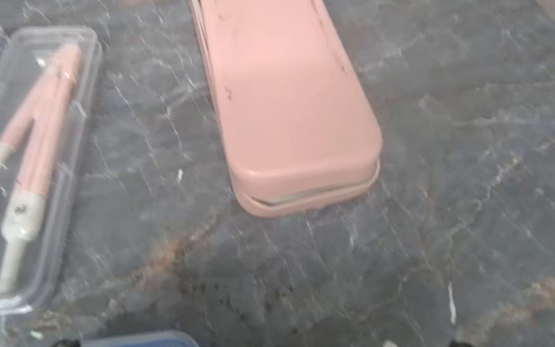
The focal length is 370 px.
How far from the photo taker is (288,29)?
0.639 feet

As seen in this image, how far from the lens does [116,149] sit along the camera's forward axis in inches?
6.98

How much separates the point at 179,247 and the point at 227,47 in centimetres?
9.3

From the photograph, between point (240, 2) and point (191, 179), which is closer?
point (191, 179)

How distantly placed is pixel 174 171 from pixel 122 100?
2.00 inches

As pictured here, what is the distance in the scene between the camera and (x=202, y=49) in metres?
0.205

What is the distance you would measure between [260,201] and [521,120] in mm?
158

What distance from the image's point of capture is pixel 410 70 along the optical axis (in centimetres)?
22.2

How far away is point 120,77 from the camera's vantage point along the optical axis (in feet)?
0.654

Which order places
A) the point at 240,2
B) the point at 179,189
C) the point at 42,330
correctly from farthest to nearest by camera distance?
1. the point at 240,2
2. the point at 179,189
3. the point at 42,330

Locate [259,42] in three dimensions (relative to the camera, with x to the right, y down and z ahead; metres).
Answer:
(-0.010, -0.064, 0.189)

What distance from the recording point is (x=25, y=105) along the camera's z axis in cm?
18.1

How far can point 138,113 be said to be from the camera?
188 mm

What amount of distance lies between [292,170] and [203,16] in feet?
0.344

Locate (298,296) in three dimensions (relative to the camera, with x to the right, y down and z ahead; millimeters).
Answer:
(8, 45, 152)

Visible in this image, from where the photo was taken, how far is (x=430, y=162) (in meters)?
0.190

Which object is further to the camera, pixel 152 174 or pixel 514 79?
pixel 514 79

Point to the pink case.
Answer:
(286, 72)
